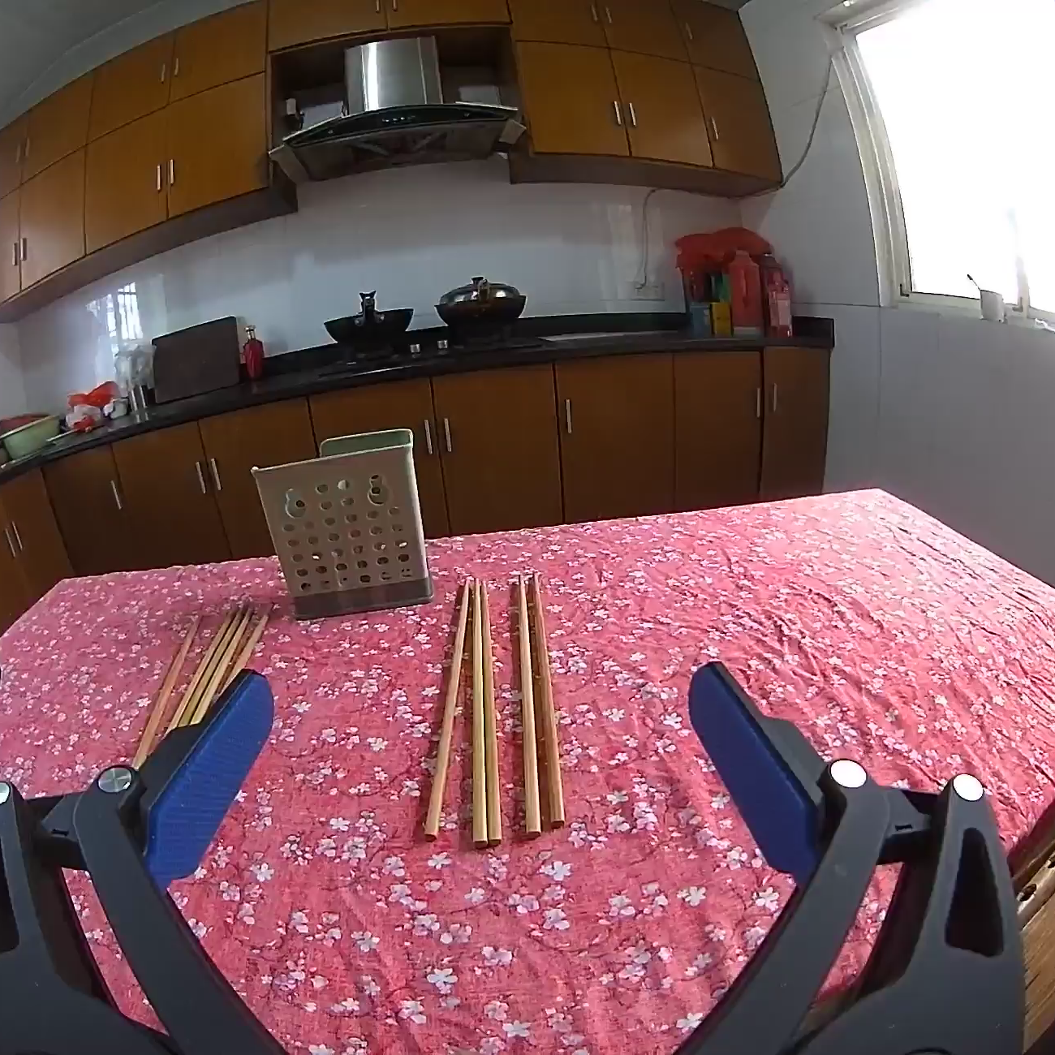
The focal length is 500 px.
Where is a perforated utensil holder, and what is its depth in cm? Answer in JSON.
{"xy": [345, 525], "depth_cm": 39.9}
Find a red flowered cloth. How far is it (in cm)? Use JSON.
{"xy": [850, 653], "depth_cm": 29.1}
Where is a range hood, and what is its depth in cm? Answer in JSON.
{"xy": [394, 122], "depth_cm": 122.4}
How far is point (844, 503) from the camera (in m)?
0.549
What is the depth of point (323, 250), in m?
1.734
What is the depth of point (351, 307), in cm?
183.4
